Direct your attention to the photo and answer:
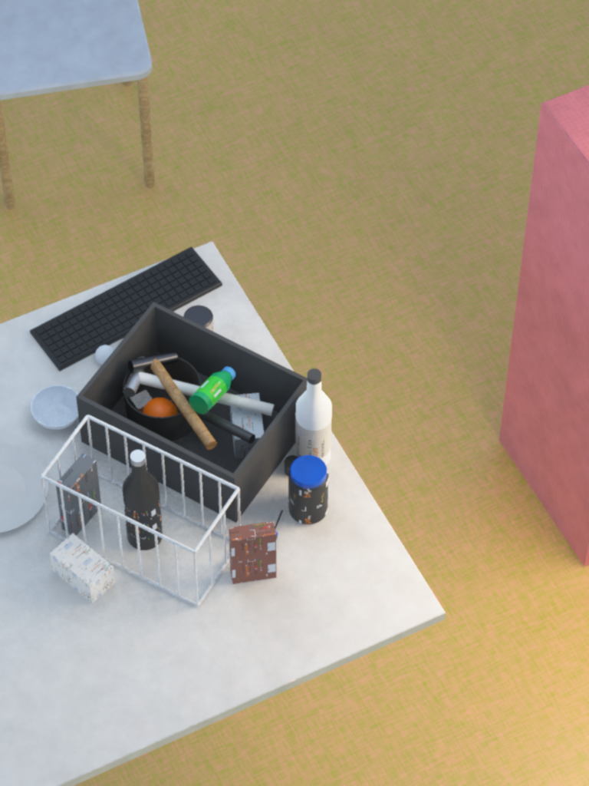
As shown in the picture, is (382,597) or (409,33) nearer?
(382,597)

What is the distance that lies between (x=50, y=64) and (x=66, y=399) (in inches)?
47.51

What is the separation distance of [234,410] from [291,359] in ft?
3.220

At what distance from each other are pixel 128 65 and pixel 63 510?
62.05 inches

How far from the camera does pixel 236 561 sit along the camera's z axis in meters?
5.010

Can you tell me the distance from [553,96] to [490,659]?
180.9cm

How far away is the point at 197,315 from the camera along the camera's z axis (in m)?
5.342

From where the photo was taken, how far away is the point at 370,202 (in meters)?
6.522

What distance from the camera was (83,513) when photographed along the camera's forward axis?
201.77 inches

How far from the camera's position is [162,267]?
5554mm

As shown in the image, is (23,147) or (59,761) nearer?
(59,761)

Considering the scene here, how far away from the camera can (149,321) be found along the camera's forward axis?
530.7 centimetres

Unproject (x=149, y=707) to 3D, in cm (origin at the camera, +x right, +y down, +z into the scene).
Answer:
(-29.4, 63.8, 491.2)

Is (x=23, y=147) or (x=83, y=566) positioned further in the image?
(x=23, y=147)

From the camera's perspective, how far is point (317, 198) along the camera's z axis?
6529mm

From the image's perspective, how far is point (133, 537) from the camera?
16.738ft

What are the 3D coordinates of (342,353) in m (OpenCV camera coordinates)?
(0.123, -0.102, 6.227)

